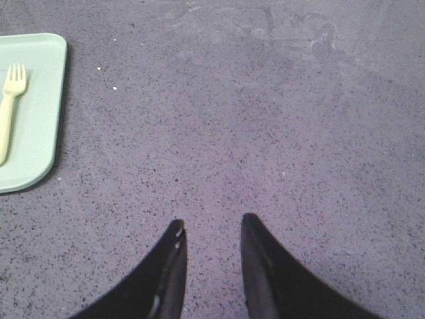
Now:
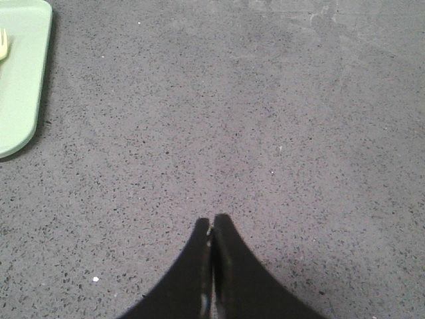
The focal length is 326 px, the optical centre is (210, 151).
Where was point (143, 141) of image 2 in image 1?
[154, 170]
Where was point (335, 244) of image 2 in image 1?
[336, 268]
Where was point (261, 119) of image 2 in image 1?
[265, 146]
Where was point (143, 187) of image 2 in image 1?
[154, 214]
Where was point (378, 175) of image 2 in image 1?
[378, 199]
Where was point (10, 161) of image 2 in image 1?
[30, 191]
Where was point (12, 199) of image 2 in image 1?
[33, 227]
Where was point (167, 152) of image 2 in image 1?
[176, 180]
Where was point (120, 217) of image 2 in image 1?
[133, 244]
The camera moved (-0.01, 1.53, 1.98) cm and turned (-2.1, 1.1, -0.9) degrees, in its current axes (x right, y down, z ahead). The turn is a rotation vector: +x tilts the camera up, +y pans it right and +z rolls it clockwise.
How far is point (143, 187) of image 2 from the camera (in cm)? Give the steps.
In image 1: (154, 214)
Lens distortion: small
With the camera's turn undone = (154, 214) rotated by (2.1, -1.1, 0.9) degrees = (147, 201)
Shift in y = 201 - 187 = 14 px
Pixels from centre = 201 - 151 = 50 px
Depth = (focal length * move down - pixels from centre * move ahead) / shift = (326 * 1.53 - 50 * 1.98) / 14 = (498.78 - 99) / 14 = 399.78 / 14 = 28.6 cm
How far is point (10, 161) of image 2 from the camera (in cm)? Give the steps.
In image 1: (30, 191)
Lens distortion: small
With the camera's turn undone = (30, 191) rotated by (2.1, -1.1, 0.9) degrees = (22, 176)
Shift in y = 176 - 161 = 15 px
Pixels from centre = 176 - 151 = 25 px
Depth = (focal length * move down - pixels from centre * move ahead) / shift = (326 * 1.53 - 25 * 1.98) / 15 = (498.78 - 49.5) / 15 = 449.28 / 15 = 30.0 cm
